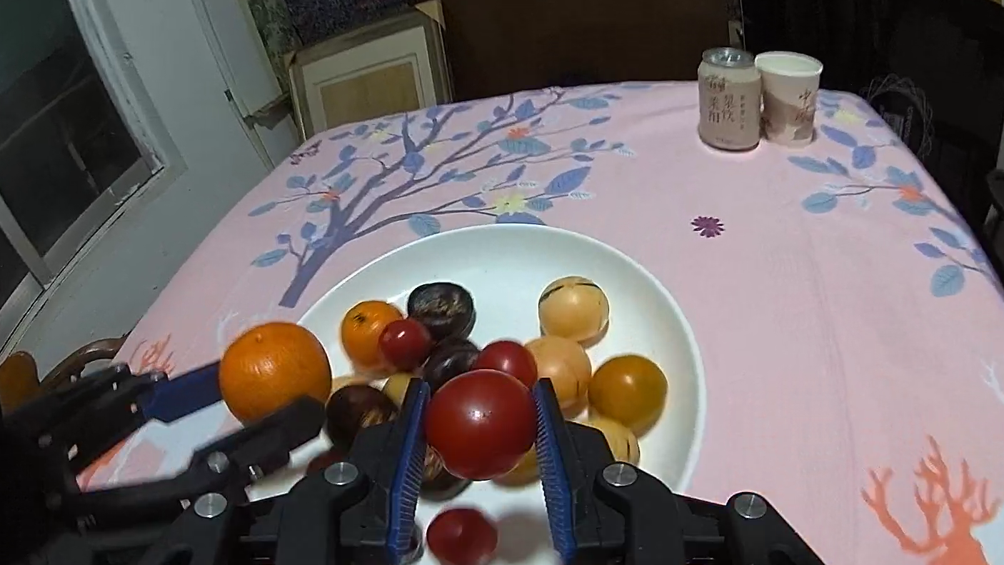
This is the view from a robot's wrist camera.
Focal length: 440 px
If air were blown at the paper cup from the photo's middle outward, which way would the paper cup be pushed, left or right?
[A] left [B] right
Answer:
[B]
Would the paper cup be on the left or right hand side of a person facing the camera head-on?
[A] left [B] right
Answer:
[A]
